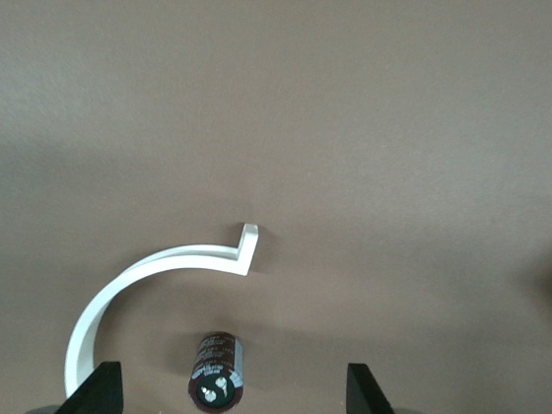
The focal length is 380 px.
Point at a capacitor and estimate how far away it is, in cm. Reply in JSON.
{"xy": [217, 373], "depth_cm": 19.9}
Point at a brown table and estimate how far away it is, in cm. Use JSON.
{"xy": [383, 127], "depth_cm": 22.6}
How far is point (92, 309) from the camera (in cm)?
21.5
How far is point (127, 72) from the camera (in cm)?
21.7
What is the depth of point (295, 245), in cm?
23.6
